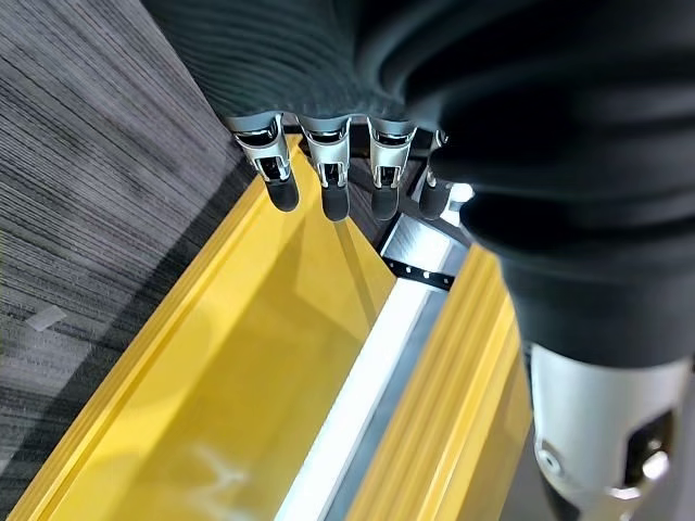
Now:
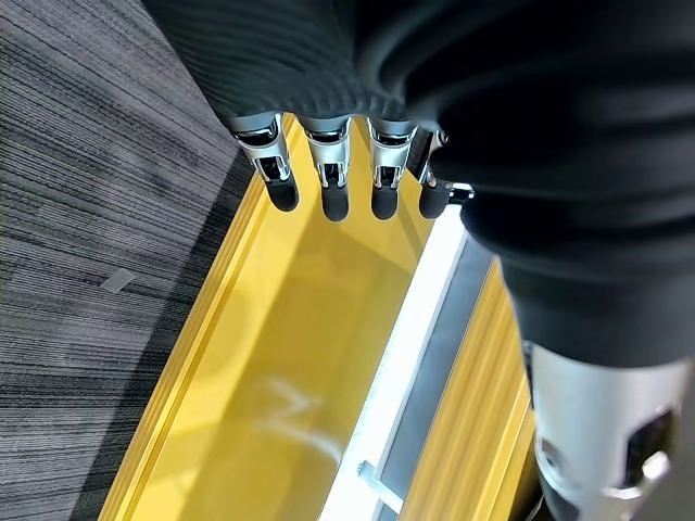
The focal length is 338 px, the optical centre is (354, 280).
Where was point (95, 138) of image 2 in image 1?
[59, 173]
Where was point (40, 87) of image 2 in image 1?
[14, 118]
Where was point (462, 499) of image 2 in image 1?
out of view
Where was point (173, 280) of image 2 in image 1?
[107, 323]
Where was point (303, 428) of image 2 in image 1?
[221, 504]
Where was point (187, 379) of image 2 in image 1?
[97, 438]
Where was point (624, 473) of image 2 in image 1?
on the gripper
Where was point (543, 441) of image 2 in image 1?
on the gripper
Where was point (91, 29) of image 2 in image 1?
[82, 76]
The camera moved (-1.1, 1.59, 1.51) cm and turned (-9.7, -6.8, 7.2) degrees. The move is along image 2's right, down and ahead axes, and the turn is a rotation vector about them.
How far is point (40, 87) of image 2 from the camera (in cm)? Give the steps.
Same point in image 1: (14, 118)
Lens distortion: small
Without the rotation = (14, 118) rotated by (9.7, 6.8, -7.2) degrees = (43, 107)
Shift in y = 107 − 87 = 20 px
Pixels from centre = 107 − 280 = -173 px
Depth = (focal length × move down − pixels from centre × move ahead) / shift = (338 × 1.59 − (-173) × 1.51) / 20 = (537.42 − (-261.23)) / 20 = 798.65 / 20 = 39.9 cm
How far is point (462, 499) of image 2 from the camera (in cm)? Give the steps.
Same point in image 1: out of view, so can't triangulate
Depth ≈ 18.0 cm
